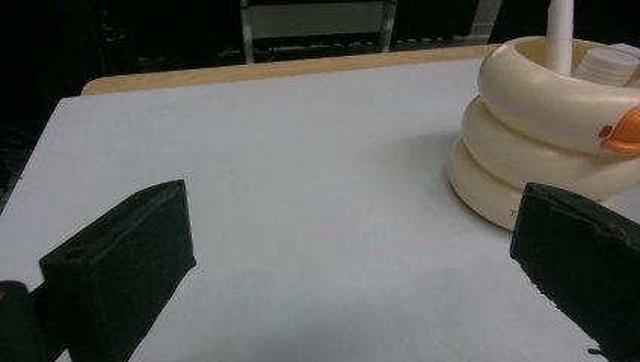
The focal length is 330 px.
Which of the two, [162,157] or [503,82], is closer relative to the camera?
[503,82]

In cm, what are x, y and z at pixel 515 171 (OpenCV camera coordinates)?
(11.0, -0.6, 18.4)

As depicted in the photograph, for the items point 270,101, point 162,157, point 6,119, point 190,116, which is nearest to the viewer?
point 162,157

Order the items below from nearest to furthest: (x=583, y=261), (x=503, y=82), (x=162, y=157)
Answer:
(x=583, y=261), (x=503, y=82), (x=162, y=157)

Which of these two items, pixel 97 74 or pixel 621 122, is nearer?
pixel 621 122

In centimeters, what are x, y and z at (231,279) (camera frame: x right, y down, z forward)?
(-4.8, 5.3, 17.7)

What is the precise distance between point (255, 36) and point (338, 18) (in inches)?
17.13

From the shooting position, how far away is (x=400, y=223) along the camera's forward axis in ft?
0.70

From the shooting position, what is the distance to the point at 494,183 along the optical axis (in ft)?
0.65

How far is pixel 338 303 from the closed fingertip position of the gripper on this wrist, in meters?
0.08

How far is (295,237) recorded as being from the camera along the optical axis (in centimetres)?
20.1

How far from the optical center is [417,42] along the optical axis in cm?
237.7

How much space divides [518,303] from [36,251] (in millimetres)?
269

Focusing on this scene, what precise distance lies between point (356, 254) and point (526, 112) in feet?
0.39

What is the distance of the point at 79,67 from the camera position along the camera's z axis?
1105 mm

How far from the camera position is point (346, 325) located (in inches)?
6.36

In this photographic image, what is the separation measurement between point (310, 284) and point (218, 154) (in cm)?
13.6

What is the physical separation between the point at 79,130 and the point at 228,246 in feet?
0.63

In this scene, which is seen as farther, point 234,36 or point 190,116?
point 234,36

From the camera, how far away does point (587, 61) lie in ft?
0.62

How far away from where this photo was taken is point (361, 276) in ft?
0.60

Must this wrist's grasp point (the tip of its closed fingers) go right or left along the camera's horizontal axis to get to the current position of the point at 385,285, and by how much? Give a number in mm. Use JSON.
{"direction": "right", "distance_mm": 26}

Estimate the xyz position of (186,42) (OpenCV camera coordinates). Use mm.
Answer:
(-657, -683, 1600)

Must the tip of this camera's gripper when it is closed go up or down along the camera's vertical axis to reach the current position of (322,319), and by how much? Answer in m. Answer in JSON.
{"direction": "down", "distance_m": 0.061}

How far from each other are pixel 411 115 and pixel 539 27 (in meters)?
1.20

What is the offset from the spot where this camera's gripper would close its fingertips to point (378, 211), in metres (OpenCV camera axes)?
(0.029, 0.013, 0.107)

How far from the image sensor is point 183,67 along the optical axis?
1.70 meters
